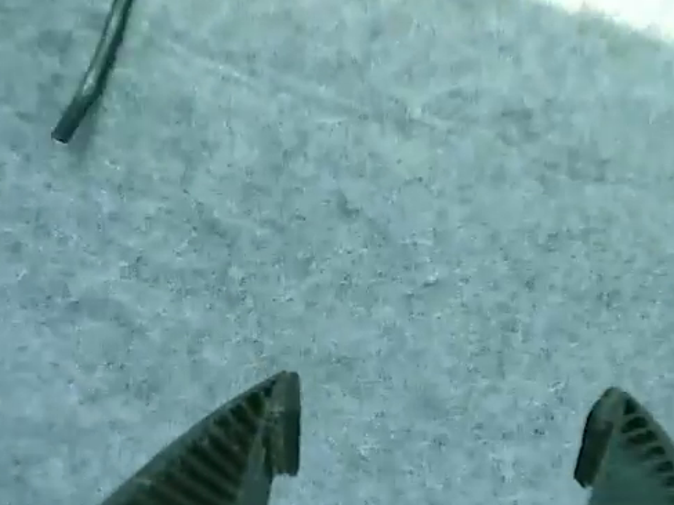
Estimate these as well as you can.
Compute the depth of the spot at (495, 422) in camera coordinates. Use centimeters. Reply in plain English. The camera is 22.6 cm from the spot at (495, 422).
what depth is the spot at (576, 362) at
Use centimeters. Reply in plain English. Approximately 22.6 cm.
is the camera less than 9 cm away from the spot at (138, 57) No.
